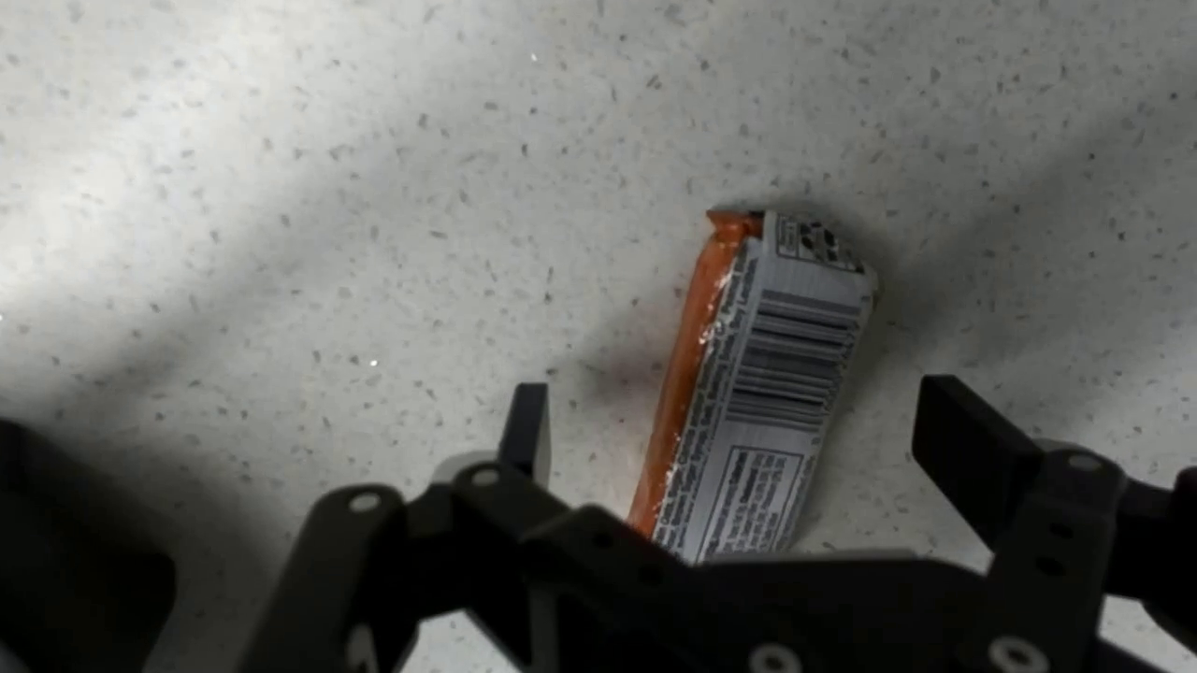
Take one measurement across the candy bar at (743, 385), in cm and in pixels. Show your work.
True size: about 4.0 cm
Edge pixels: (668, 366), (833, 409)
Size in the image = sqrt((833 - 668)^2 + (409 - 366)^2) = 171 px
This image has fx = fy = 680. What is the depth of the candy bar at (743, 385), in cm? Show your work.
Distance from the camera = focal length * true size / size in the image = 680 * 4.0 / 171 = 15.9 cm
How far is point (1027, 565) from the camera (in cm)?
8.2
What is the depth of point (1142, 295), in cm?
18.8
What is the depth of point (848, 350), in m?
0.158
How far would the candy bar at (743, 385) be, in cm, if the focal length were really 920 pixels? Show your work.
Distance from the camera = focal length * true size / size in the image = 920 * 4.0 / 171 = 21.5 cm
